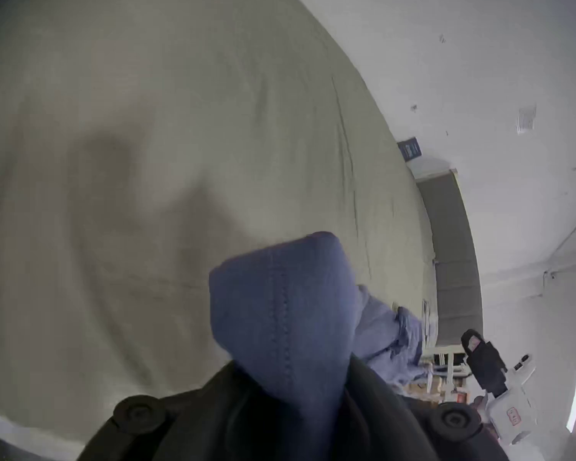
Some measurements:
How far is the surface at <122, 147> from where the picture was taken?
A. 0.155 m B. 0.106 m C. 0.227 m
B
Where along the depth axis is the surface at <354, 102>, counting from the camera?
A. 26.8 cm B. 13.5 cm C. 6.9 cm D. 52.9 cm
D
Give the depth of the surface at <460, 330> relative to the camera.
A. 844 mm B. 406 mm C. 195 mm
A
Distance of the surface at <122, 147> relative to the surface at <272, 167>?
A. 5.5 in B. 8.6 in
A
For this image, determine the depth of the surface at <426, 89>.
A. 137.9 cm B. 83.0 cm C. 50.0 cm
B
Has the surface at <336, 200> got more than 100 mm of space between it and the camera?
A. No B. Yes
B
